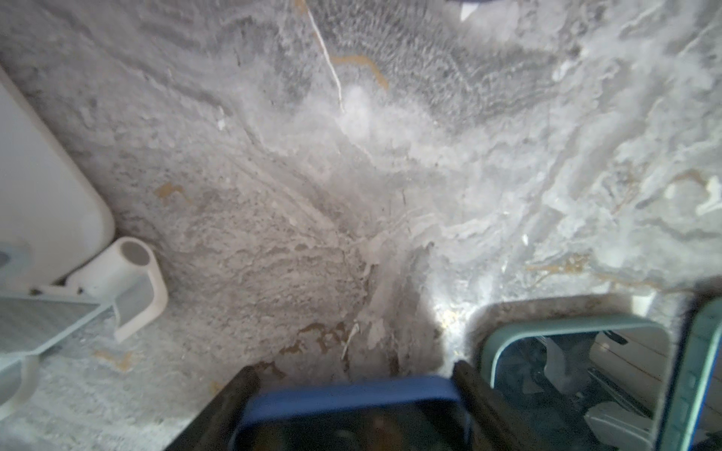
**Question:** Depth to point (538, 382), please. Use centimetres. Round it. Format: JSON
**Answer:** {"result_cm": 10}

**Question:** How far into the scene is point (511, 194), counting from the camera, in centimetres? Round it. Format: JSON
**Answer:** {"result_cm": 9}

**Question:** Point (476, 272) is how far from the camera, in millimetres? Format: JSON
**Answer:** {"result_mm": 97}

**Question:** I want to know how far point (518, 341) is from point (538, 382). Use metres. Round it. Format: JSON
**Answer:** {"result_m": 0.02}

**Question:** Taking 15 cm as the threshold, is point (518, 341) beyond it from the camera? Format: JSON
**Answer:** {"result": false}

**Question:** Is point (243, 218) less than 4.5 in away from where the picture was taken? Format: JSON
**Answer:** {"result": true}

